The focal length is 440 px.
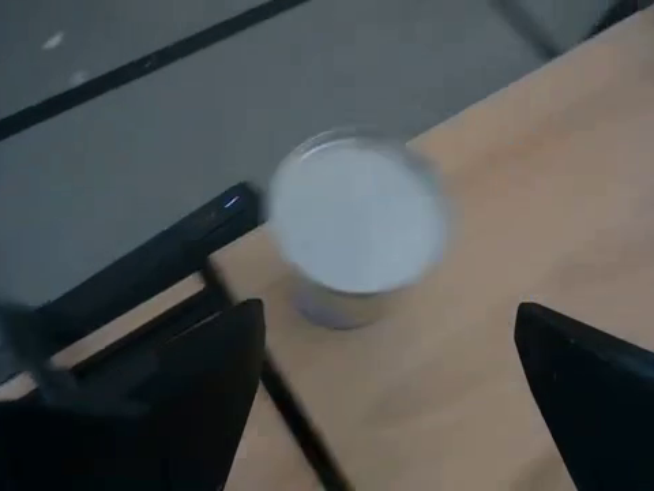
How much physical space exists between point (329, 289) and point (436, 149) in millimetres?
161

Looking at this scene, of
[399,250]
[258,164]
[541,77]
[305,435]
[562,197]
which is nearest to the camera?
[399,250]

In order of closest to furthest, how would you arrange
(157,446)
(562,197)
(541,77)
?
(157,446) < (562,197) < (541,77)

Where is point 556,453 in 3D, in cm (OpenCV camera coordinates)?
(12.1, 11.0, 22.2)

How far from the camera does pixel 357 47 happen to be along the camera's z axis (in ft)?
3.370

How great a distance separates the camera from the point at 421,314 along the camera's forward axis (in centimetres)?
24.5

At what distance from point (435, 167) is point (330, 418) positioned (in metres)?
0.160

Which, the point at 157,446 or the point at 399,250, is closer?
the point at 157,446

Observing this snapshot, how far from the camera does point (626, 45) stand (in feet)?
1.005

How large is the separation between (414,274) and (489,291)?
0.118 meters

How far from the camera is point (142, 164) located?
935 mm

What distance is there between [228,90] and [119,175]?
29.2 cm

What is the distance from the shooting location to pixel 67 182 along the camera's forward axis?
92.2 centimetres

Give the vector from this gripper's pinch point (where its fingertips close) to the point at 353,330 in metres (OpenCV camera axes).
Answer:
(-0.003, 0.027, 0.133)

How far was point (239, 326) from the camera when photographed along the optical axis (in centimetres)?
8.9

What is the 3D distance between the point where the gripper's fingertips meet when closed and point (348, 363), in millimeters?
134

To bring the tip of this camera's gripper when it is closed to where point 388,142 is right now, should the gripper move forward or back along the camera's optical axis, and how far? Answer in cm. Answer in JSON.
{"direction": "forward", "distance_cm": 5.8}

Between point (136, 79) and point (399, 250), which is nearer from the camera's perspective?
point (399, 250)

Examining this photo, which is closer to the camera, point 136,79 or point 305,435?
point 305,435

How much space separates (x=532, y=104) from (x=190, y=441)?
0.981ft

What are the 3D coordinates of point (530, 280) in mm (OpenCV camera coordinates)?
(120, 20, 252)

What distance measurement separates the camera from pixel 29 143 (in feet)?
3.105

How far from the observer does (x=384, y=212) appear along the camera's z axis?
159 millimetres

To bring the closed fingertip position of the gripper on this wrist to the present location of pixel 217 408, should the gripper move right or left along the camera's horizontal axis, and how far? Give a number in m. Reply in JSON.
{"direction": "left", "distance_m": 0.037}

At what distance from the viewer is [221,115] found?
3.188ft

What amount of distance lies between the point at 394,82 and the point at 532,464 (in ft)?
3.026

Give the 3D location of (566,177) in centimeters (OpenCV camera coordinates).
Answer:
(15.4, -4.3, 27.2)
